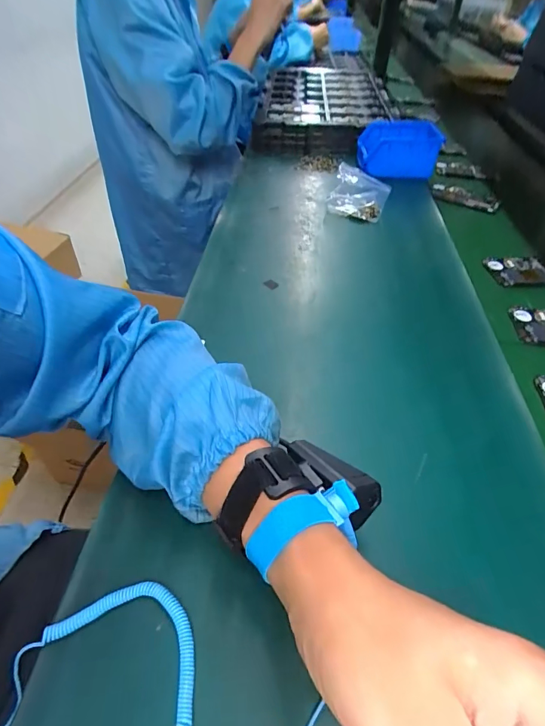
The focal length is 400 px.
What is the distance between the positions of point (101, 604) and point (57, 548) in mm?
215

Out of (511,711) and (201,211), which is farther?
(201,211)

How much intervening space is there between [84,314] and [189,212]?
784mm

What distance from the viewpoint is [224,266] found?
0.543 m

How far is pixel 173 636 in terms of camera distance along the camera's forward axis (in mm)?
248

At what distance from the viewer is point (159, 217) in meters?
0.996

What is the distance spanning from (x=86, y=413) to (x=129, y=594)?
129 millimetres

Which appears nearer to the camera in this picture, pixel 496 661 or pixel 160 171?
pixel 496 661

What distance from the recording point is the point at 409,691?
5.67 inches

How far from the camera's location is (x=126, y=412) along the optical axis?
1.001 feet

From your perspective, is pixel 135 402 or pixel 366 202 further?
pixel 366 202

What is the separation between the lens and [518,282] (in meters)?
0.541

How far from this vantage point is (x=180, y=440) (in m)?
0.248

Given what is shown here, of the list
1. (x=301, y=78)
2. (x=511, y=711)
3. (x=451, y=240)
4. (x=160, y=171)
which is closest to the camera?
(x=511, y=711)

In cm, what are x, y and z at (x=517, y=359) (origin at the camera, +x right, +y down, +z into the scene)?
(27.0, -0.4, 44.0)

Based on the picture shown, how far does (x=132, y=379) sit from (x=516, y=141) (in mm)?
1518

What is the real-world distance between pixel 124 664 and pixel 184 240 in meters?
0.957

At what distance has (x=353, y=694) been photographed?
14.9 centimetres

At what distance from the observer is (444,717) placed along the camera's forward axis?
0.455 feet

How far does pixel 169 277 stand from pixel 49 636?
97.0 cm

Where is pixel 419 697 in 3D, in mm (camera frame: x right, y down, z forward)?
(52, 120, 143)

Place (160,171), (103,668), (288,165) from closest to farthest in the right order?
1. (103,668)
2. (288,165)
3. (160,171)

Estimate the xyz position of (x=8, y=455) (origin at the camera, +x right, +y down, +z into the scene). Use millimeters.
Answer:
(-716, 252, 1081)
